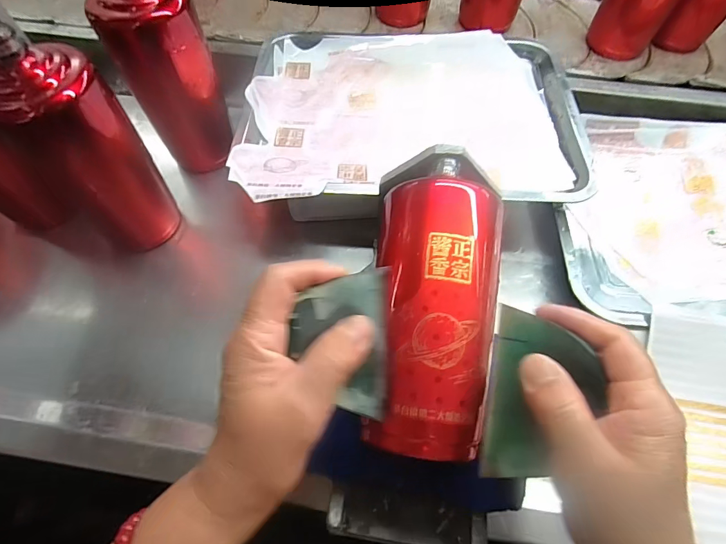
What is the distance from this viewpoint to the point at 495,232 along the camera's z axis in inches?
10.39

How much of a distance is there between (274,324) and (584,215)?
0.429 m

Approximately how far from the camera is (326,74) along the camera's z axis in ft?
1.516

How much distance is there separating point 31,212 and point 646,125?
2.259 feet

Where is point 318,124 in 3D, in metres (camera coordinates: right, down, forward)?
(-0.048, -0.159, 0.420)

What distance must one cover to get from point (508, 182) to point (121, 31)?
0.367m

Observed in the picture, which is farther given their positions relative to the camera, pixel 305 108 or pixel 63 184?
pixel 305 108

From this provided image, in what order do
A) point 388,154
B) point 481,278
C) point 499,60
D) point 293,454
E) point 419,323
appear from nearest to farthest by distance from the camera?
point 293,454 < point 419,323 < point 481,278 < point 388,154 < point 499,60

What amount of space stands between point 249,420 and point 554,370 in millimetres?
152

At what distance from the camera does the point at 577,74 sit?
501 millimetres

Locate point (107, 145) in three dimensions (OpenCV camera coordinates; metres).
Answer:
(-0.208, -0.103, 0.317)

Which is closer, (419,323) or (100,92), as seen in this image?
(419,323)

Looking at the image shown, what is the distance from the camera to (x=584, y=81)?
0.496 metres

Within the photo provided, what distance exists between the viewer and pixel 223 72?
503mm

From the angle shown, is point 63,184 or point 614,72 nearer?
point 63,184

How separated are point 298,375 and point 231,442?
1.66 inches

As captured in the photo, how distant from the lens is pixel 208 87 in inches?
15.38

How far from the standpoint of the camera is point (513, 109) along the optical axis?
0.435 meters

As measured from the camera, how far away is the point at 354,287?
22.2 centimetres

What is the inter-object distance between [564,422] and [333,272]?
0.443ft

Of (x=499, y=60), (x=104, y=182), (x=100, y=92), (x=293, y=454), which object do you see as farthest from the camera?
(x=499, y=60)

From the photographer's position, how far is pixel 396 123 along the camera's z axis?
0.424 m

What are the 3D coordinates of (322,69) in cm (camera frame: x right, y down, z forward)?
(-4.9, -24.3, 46.7)
